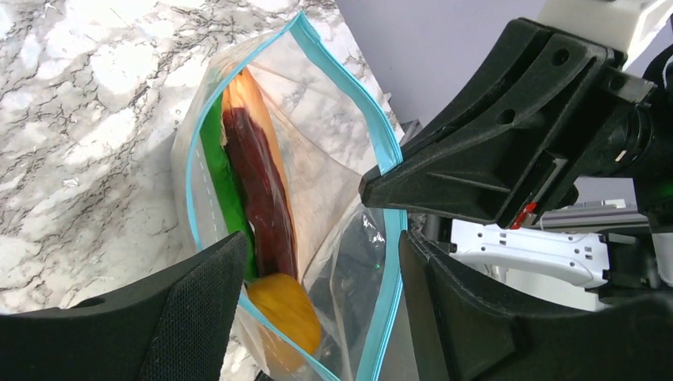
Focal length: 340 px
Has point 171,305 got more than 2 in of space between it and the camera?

yep

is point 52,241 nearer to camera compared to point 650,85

nope

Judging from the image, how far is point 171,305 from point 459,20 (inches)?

25.0

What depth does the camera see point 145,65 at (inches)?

13.5

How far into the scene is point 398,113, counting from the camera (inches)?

29.4

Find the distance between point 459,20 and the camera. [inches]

22.5

